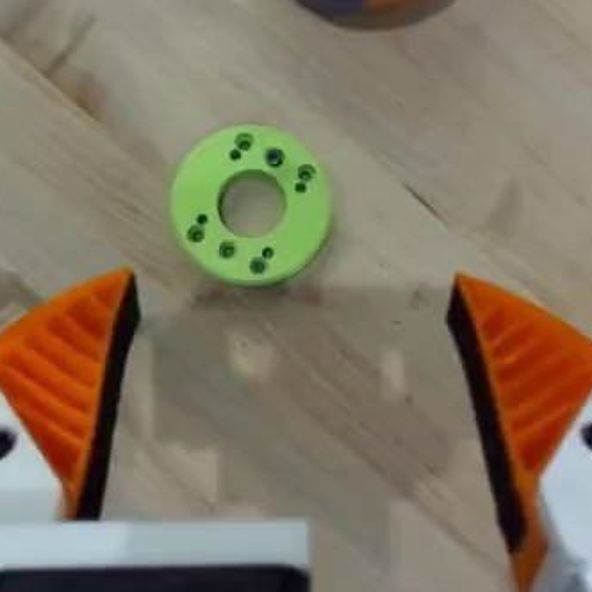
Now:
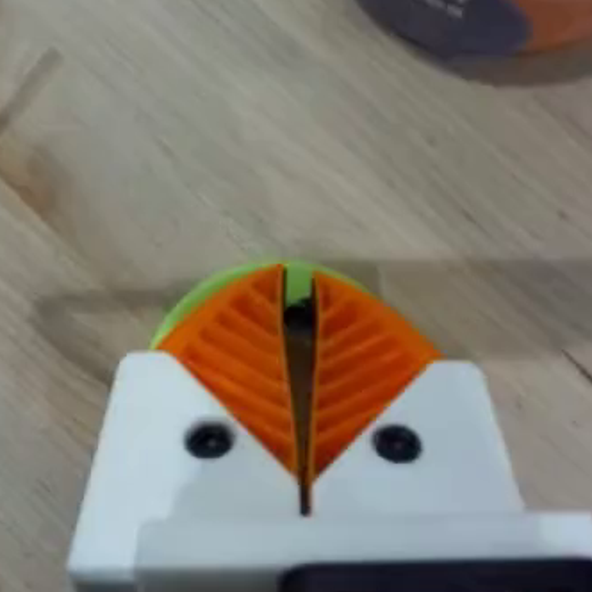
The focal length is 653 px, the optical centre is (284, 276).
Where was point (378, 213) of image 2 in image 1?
[293, 107]
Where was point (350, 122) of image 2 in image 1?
[274, 54]
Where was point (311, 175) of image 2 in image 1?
[252, 86]
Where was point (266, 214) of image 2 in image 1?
[226, 110]
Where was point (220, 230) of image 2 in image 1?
[199, 120]
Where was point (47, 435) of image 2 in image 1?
[100, 245]
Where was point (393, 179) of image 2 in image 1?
[300, 87]
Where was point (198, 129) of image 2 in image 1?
[183, 60]
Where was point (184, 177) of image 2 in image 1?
[176, 89]
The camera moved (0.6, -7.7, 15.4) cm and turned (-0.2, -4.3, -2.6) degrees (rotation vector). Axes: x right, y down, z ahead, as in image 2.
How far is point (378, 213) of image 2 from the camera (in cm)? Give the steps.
In image 1: (293, 107)
Lens distortion: small
With the camera's turn undone = (293, 107) rotated by (0.2, 4.3, 2.6) degrees = (350, 106)
Disparity in y = 106 - 213 = -107 px
Pixels from centre = 106 - 276 = -170 px
Depth = (focal length × move down - pixels from centre × move ahead) / disparity = (653 × (-7.7) - (-170) × 15.4) / (-107) = (-5028.1 - (-2618)) / (-107) = -2410.1 / (-107) = 22.5 cm
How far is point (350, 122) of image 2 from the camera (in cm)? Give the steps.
In image 1: (274, 54)
Lens distortion: small
With the camera's turn undone = (274, 54) rotated by (0.2, 4.3, 2.6) degrees = (333, 52)
Disparity in y = 52 - 122 = -70 px
Pixels from centre = 52 - 276 = -224 px
Depth = (focal length × move down - pixels from centre × move ahead) / disparity = (653 × (-7.7) - (-224) × 15.4) / (-70) = (-5028.1 - (-3449.6)) / (-70) = -1578.5 / (-70) = 22.6 cm
